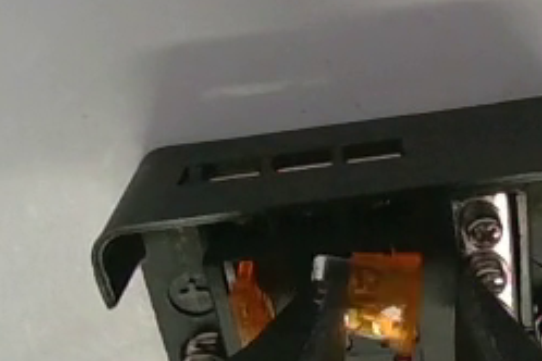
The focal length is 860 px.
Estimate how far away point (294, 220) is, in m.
0.152
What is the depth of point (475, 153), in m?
0.152
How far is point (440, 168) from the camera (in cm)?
14.9
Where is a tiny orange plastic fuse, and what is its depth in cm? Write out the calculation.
Location: (386, 281)
Edges: (381, 340), (387, 255)
Apparent size = √((387 - 381)² + (340 - 255)²) = 85 px
True size ≈ 1.5 cm
Depth = focal length · true size / apparent size = 860 · 1.5 / 85 = 15.2 cm
